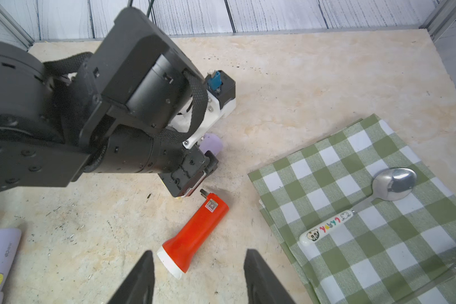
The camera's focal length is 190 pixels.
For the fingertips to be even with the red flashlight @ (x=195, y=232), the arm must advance 12.3 cm.
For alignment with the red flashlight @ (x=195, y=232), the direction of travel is left.
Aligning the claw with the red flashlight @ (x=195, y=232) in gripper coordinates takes 1.0 cm left and 12.9 cm down.
